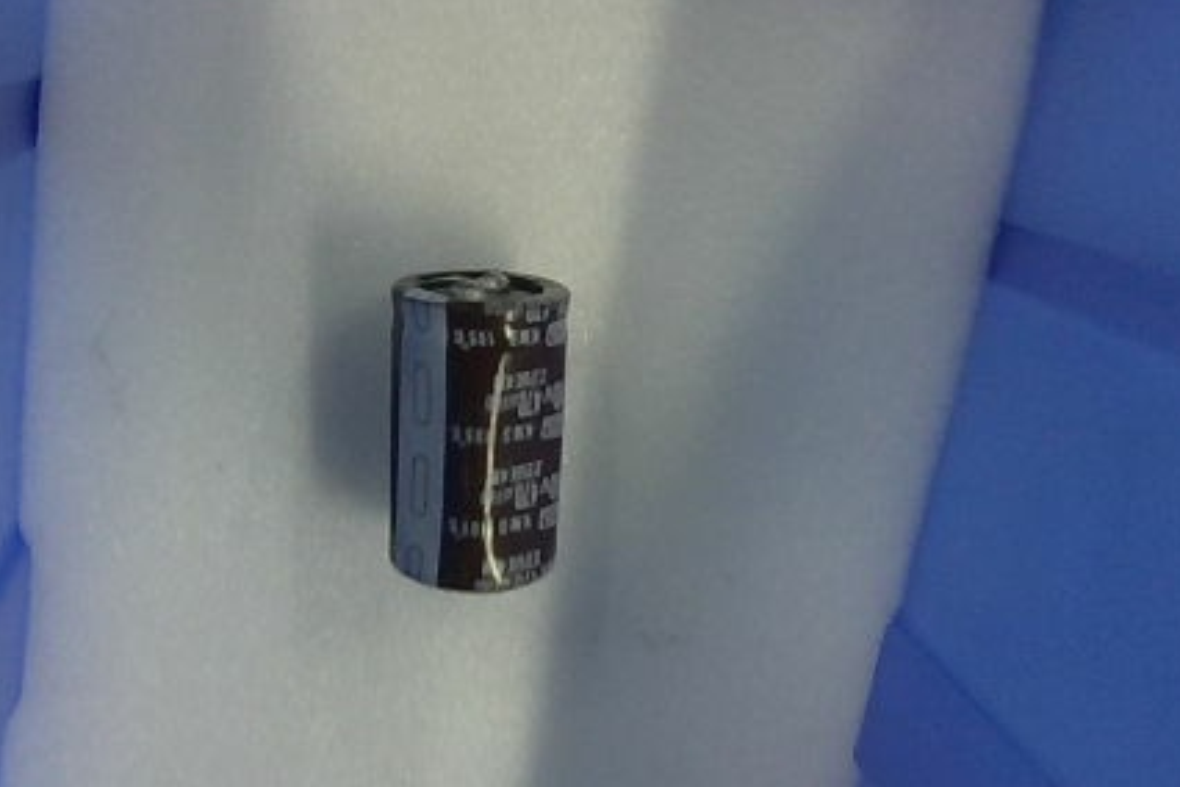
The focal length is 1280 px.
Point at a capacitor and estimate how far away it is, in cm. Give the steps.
Position in the image: (475, 333)
Edge pixels: (395, 429), (561, 432)
Size in the image = sqrt((561 - 395)^2 + (432 - 429)^2) = 166 px
Actual size ≈ 2.8 cm
Depth = focal length * actual size / size in the image = 1280 * 2.8 / 166 = 21.6 cm
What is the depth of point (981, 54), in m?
0.243
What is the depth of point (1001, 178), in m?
0.250
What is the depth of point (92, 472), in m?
0.243
